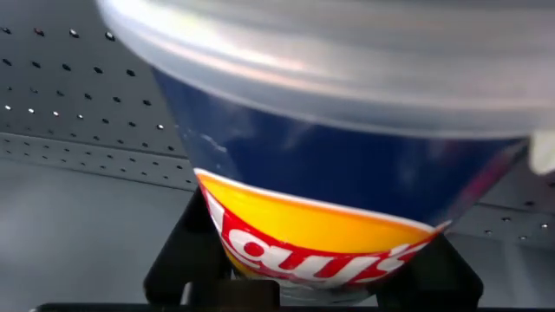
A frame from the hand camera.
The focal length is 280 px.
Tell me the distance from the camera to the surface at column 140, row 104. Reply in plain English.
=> From the viewpoint of this photo, the surface at column 140, row 104 is 0.226 m away.
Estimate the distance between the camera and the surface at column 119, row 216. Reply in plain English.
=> The distance between the camera and the surface at column 119, row 216 comes out to 0.296 m.
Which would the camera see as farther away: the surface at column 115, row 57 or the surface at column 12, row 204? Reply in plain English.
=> In this photo, of the surface at column 115, row 57 and the surface at column 12, row 204, the more distant one is the surface at column 12, row 204.
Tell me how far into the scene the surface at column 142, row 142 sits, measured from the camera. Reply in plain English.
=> The z-distance from the camera to the surface at column 142, row 142 is 0.263 m.
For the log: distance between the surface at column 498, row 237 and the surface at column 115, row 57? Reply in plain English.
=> The straight-line distance between the surface at column 498, row 237 and the surface at column 115, row 57 is 0.337 m.
